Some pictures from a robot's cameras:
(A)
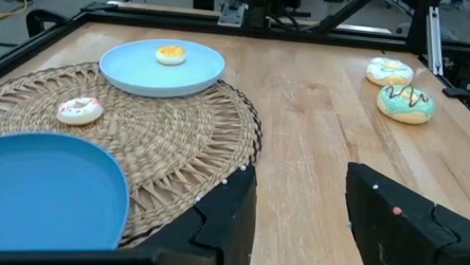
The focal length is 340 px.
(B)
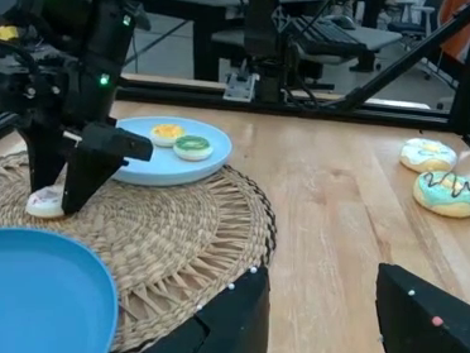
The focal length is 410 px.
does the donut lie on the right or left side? left
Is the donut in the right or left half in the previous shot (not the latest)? right
